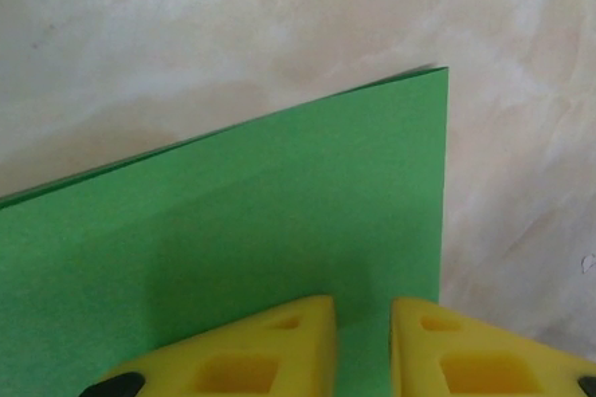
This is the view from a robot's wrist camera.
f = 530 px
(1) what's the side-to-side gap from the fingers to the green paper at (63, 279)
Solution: 34 millimetres to the left.
